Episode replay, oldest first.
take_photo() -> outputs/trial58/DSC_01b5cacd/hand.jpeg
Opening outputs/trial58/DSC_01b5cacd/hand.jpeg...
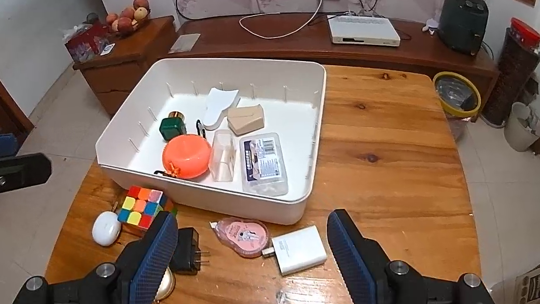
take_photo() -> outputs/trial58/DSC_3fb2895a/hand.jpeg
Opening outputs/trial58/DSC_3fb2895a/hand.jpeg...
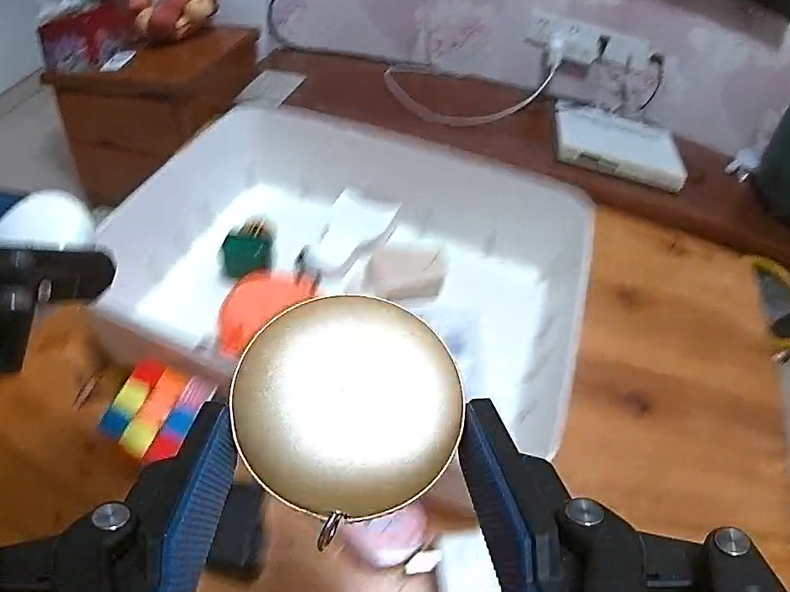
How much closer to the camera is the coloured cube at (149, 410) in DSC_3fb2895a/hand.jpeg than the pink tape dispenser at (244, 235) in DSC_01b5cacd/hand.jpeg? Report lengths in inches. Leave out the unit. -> 1.7
